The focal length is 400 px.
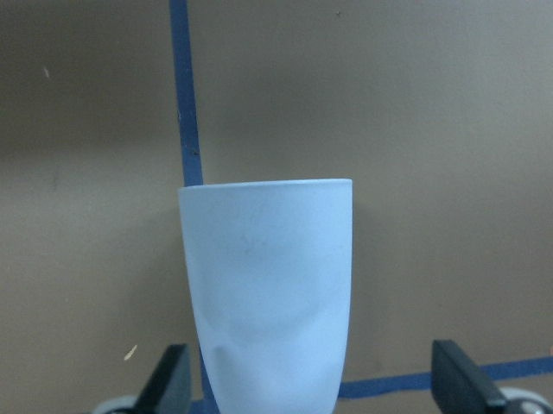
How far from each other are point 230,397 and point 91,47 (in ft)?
0.652

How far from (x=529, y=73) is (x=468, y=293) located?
0.454ft

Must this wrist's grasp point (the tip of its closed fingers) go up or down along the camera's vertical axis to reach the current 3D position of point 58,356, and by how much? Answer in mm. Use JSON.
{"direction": "down", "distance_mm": 22}

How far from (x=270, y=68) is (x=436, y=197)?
0.400 feet

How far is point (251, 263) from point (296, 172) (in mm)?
86

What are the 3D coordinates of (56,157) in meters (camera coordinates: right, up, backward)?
(-0.121, 0.028, -0.220)

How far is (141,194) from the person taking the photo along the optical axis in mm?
222

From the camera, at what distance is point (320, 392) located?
6.84 inches

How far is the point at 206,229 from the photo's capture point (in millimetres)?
161

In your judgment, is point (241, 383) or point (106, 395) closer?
point (241, 383)

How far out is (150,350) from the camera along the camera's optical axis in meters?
0.217

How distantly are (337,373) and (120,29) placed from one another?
21.8cm

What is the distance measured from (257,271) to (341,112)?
4.69 inches

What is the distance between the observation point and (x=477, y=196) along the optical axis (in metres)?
0.235

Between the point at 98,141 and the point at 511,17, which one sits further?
the point at 511,17

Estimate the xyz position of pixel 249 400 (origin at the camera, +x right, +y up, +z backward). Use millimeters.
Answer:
(-12, -82, -170)

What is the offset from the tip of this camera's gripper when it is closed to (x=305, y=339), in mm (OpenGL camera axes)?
(-1, 4, -3)

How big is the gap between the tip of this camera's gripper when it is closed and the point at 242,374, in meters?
0.031

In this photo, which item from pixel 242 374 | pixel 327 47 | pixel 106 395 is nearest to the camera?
pixel 242 374

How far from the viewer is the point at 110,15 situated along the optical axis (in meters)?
0.226

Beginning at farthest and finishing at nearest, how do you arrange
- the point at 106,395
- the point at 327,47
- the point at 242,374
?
the point at 327,47, the point at 106,395, the point at 242,374

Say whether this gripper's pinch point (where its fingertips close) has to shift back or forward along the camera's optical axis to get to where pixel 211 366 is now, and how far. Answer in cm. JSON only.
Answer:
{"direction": "forward", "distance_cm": 1.9}

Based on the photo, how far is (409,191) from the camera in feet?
0.762

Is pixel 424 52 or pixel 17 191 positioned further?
pixel 424 52

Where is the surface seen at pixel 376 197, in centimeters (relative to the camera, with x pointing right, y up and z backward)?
(5.7, 0.7, -23.1)

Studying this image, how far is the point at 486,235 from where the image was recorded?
0.234m

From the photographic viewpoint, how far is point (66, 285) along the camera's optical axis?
21.6cm
